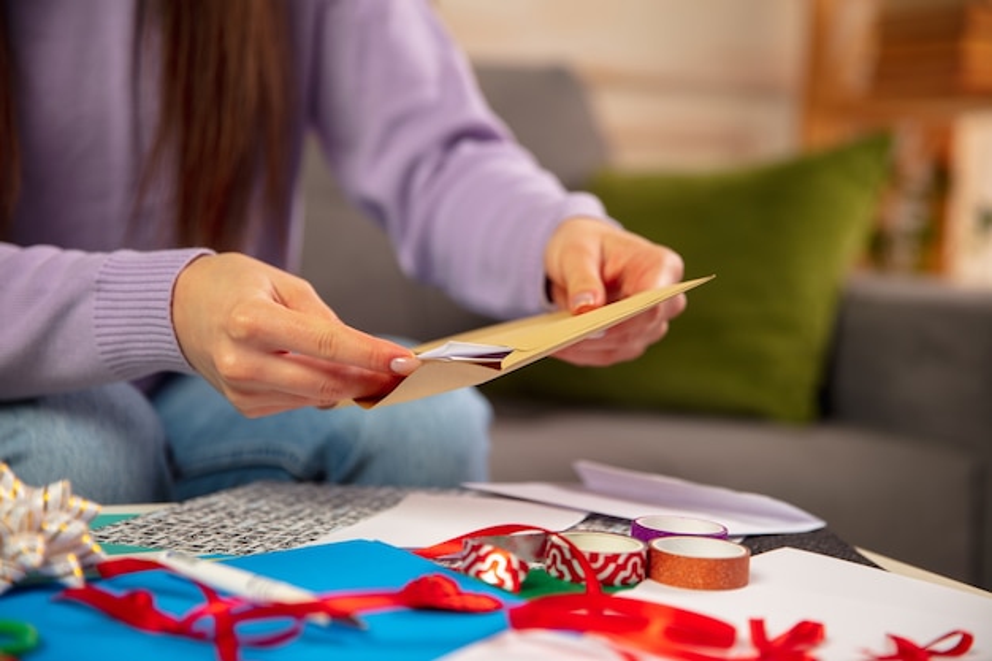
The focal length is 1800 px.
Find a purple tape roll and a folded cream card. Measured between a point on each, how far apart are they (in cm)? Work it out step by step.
Purple tape roll: pixel (675, 528), depth ≈ 102.4 cm
Folded cream card: pixel (514, 346), depth ≈ 102.3 cm
Difference across the image ≈ 13.9 cm
Depth difference = 102.4 - 102.3 = 0.1 cm
Total distance = sqrt(difference across the image^2 + depth difference^2) = sqrt(13.9^2 + 0.1^2) = 13.9 cm
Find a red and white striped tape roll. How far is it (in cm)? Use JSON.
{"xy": [599, 555], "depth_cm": 94.3}
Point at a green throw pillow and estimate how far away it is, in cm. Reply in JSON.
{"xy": [748, 294], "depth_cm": 198.8}
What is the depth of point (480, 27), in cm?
254.2
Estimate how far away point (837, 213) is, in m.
2.017
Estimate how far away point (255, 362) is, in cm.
101.7
